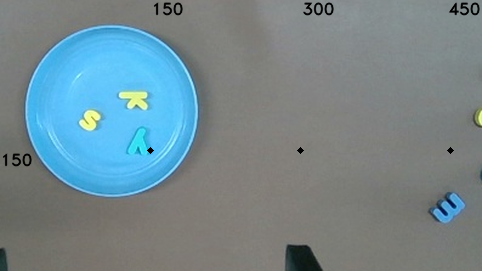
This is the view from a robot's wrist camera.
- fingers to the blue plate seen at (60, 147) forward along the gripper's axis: 0.392m
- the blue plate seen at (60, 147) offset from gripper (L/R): 0.131m to the left
